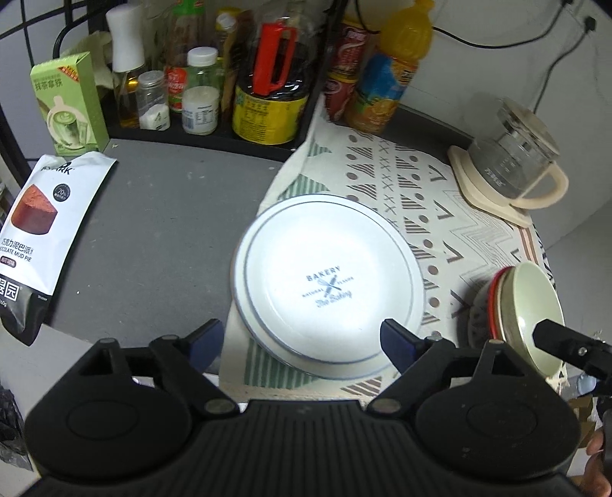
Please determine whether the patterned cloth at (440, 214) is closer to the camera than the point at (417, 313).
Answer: no
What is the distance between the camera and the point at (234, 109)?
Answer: Looks like 35.1 cm.
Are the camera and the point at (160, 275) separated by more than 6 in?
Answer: yes
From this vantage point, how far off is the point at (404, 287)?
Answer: Its depth is about 30.6 cm.
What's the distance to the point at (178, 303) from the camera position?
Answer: Close to 27.6 cm.
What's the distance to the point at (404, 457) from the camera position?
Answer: Approximately 4.3 cm.
